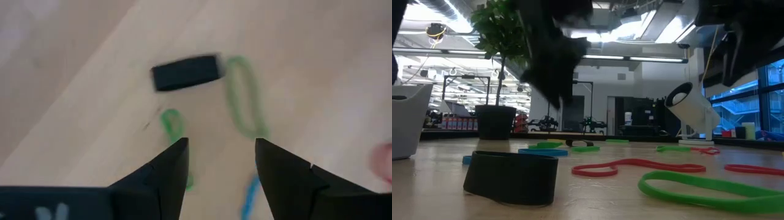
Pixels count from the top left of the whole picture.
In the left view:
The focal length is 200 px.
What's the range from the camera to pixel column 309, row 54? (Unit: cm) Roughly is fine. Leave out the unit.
18
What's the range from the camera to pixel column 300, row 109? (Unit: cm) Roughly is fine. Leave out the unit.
18
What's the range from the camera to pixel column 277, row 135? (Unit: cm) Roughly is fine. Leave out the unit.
18
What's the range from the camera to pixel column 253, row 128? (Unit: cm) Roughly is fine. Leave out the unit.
18
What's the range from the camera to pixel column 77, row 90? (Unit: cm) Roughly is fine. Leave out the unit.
17
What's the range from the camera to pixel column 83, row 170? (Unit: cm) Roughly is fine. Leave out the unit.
17
